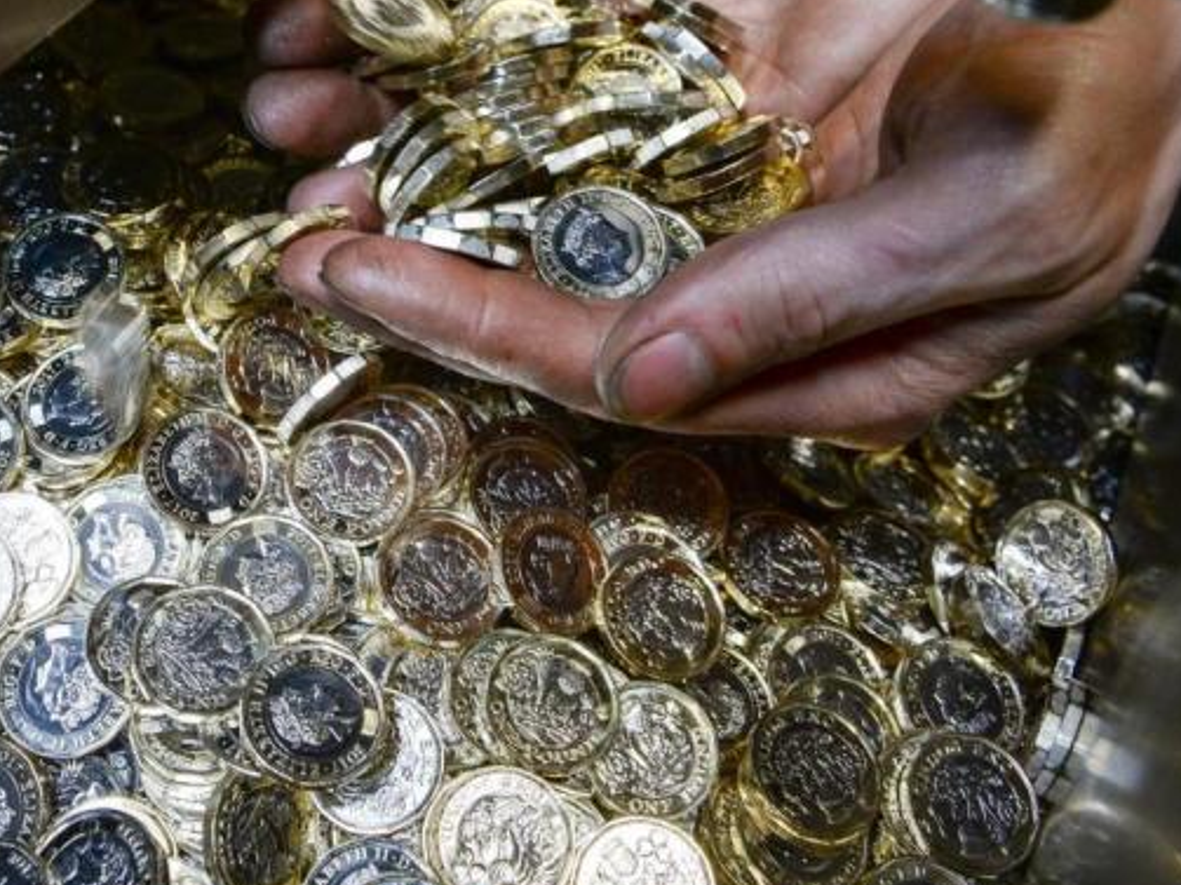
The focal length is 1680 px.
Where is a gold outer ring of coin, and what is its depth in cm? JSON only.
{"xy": [451, 557], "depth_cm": 28.7}
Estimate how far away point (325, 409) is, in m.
0.30
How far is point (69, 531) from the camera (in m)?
0.29
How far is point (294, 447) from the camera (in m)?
0.30
